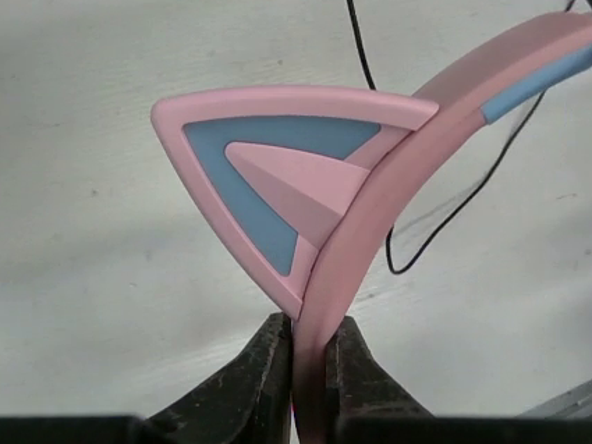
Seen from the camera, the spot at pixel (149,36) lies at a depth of 31.8 centimetres.
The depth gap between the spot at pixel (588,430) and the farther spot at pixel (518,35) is 7.4 centimetres.
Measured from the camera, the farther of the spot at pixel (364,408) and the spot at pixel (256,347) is the spot at pixel (256,347).
